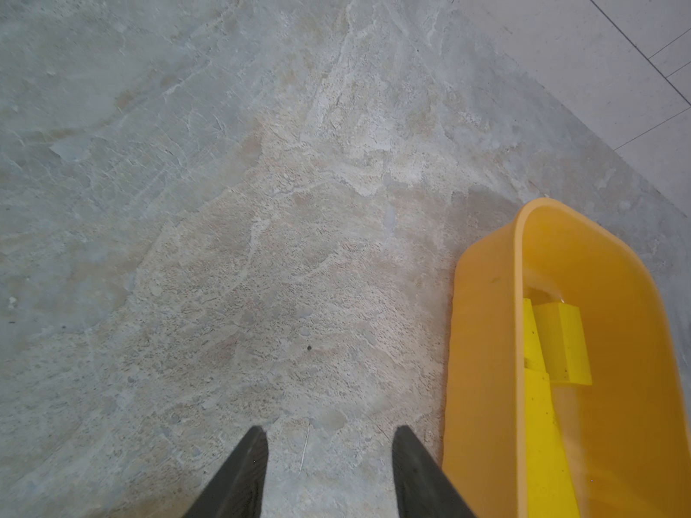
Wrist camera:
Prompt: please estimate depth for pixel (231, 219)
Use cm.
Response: 17.3 centimetres.

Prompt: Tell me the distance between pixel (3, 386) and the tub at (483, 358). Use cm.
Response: 23.6 centimetres.

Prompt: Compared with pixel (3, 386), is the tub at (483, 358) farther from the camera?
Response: Yes.

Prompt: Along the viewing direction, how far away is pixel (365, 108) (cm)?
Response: 24.9 centimetres.

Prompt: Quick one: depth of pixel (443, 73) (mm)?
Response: 312 millimetres.

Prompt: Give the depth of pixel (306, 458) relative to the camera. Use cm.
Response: 15.3 centimetres.

